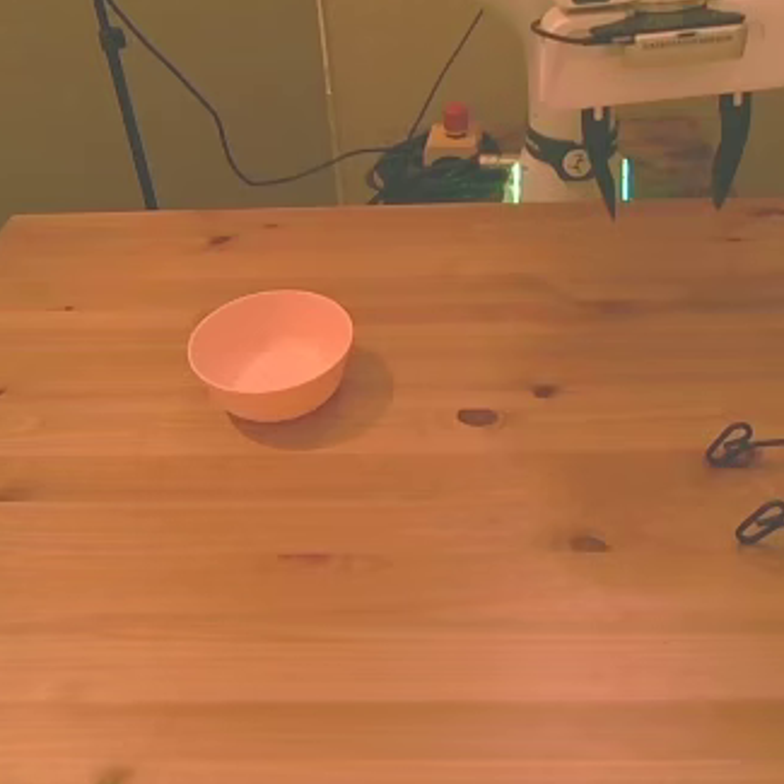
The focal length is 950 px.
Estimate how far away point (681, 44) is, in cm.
70.9
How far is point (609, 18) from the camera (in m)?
0.688
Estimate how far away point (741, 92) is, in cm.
73.0
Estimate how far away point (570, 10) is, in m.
0.683
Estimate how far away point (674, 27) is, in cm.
68.8
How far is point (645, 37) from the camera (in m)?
0.707
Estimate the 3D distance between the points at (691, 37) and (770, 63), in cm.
6.4
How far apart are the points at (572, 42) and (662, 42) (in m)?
0.067
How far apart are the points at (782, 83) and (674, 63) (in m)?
0.085
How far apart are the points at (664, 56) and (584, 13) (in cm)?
7.4
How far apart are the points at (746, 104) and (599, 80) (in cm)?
11.8
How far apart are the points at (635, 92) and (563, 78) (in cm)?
5.7
